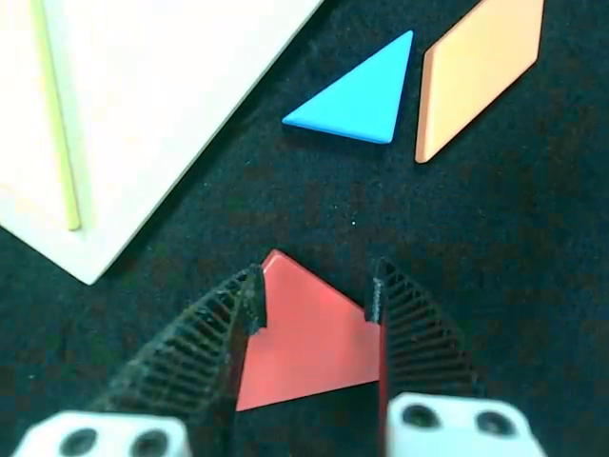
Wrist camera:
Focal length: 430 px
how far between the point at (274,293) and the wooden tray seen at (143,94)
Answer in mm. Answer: 72 mm
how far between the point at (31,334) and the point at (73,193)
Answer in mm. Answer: 46 mm
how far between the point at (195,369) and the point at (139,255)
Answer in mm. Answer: 57 mm
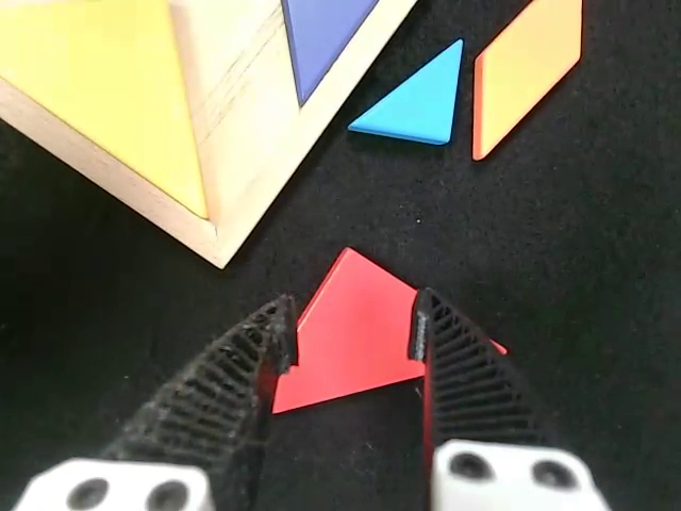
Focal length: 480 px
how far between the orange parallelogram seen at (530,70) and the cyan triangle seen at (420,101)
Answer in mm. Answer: 39 mm
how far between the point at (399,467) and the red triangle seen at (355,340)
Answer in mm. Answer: 53 mm
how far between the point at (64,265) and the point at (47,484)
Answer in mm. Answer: 101 mm
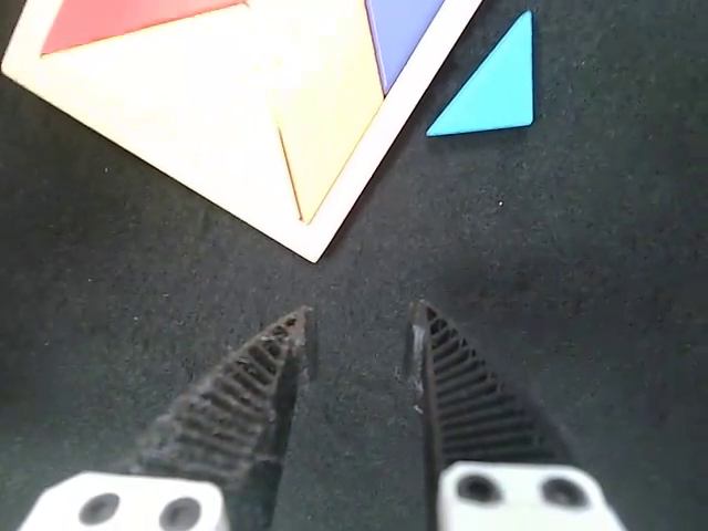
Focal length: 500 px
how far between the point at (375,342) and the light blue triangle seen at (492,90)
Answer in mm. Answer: 99 mm
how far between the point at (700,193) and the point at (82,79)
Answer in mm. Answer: 218 mm
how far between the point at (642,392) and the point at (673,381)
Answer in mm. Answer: 13 mm
